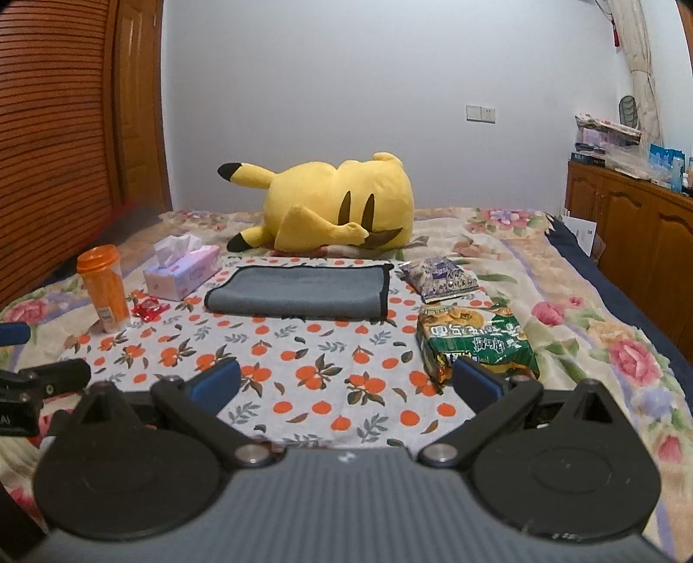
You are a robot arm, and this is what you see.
The bed seen at (607, 346) is at a depth of 16 in.
From the viewpoint of this photo, the spot at pixel (395, 362) is 15 in away.
The scene depth at the spot at pixel (150, 125) is 62 in.
In the real scene, the bed seen at (607, 346) and the spot at pixel (163, 88) are separated by 100 in, point to point.
Between the spot at pixel (345, 29) and the spot at pixel (333, 341), the one that lies farther from the camera is the spot at pixel (345, 29).
